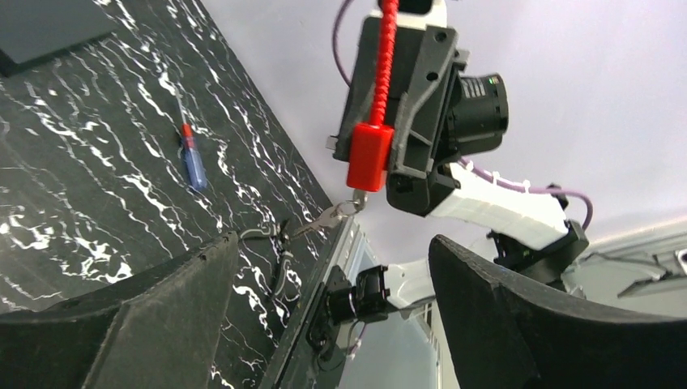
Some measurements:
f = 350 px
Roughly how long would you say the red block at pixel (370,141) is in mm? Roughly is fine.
Around 31 mm

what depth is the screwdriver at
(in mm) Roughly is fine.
Around 519 mm

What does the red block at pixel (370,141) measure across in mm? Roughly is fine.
Around 18 mm

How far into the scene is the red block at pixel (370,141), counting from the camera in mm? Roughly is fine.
Around 165 mm

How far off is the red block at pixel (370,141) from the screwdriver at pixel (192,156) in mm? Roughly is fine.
Around 424 mm

